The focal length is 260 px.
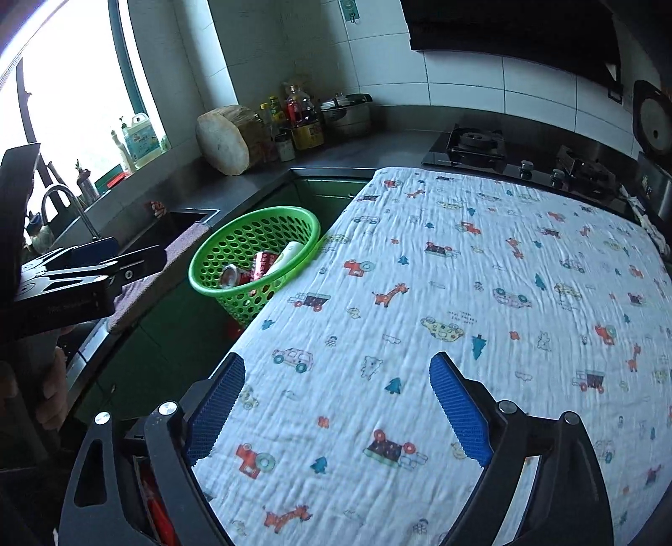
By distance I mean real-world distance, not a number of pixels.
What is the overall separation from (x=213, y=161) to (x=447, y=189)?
0.95 metres

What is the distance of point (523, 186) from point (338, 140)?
77.4 cm

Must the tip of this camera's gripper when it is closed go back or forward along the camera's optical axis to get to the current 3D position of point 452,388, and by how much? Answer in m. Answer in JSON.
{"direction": "back", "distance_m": 0.038}

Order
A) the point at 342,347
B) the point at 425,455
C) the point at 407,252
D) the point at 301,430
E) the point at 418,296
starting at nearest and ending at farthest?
the point at 425,455 → the point at 301,430 → the point at 342,347 → the point at 418,296 → the point at 407,252

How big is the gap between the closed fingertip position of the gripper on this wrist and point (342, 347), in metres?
0.16

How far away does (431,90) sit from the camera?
79.1 centimetres

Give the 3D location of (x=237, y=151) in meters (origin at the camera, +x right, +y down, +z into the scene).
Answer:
(-0.358, -0.491, 0.807)

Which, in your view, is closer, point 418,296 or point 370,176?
point 418,296

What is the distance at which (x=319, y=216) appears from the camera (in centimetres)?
92.0

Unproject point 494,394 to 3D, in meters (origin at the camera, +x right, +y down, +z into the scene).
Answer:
(0.157, 0.107, 0.204)

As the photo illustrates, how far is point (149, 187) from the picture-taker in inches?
31.95

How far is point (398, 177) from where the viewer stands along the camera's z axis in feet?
1.85

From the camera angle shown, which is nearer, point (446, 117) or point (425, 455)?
point (425, 455)

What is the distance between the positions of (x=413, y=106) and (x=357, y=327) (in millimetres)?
1049

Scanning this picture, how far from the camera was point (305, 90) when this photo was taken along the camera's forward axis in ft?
3.28

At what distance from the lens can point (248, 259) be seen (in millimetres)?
603

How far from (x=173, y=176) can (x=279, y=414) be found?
43.32 inches

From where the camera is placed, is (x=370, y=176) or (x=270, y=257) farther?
(x=370, y=176)

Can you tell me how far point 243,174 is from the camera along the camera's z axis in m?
0.90

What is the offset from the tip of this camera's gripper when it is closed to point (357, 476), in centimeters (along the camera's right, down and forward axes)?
(1.9, 13.2, 5.4)

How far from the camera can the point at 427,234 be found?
0.40 meters

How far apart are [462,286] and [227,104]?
1.11 m

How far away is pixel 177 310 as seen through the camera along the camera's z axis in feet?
1.92

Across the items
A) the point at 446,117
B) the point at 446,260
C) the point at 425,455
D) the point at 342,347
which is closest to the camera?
the point at 425,455

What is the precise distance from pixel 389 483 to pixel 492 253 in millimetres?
332

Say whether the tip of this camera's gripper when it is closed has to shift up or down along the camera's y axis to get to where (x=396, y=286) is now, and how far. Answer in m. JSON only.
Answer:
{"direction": "up", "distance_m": 0.036}

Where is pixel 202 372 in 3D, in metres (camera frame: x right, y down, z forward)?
(-0.405, 0.263, 0.685)
